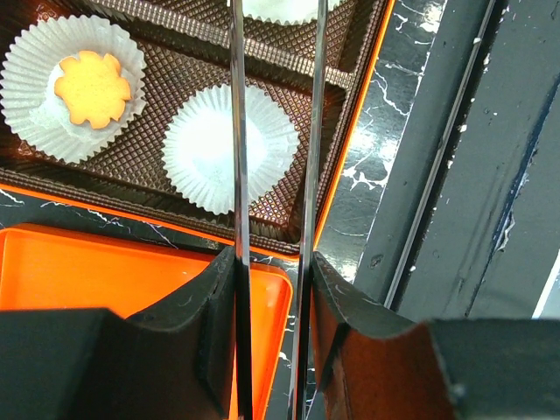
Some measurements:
Could a small leftward step, from the camera's view, help line the gripper up with the white paper liner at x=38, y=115?
yes

If the gripper's shell got scuffed by the white paper liner, which side, right or left in the camera's view, would the scuff least likely be on?
right

